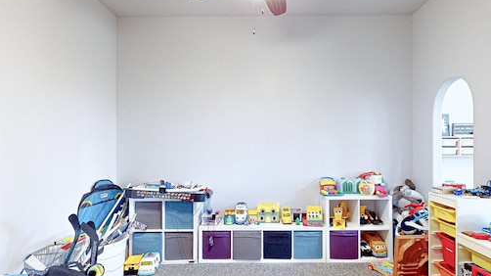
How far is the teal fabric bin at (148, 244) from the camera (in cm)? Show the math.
Edges: (130, 247), (163, 247)
Physical size ≈ 34.9 cm
Size in pixels = 163 − 130 = 33 px
Focal length ≈ 280 px
Depth = focal length × physical size / size in pixels = 280 × 34.9 / 33 = 296.1 cm
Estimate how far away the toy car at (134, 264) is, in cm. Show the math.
Edges: (124, 273), (144, 254)
Physical size ≈ 26.3 cm
Size in pixels = √((144 − 124)² + (273 − 254)²) = 28 px
Depth = focal length × physical size / size in pixels = 280 × 26.3 / 28 = 263.0 cm
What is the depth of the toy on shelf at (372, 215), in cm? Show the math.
Edges: (359, 221), (382, 221)
Physical size ≈ 25.7 cm
Size in pixels = 382 − 359 = 23 px
Depth = focal length × physical size / size in pixels = 280 × 25.7 / 23 = 312.9 cm
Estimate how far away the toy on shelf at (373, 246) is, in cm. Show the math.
Edges: (368, 231), (384, 257)
Physical size ≈ 32.5 cm
Size in pixels = √((384 − 368)² + (257 − 231)²) = 31 px
Depth = focal length × physical size / size in pixels = 280 × 32.5 / 31 = 293.5 cm
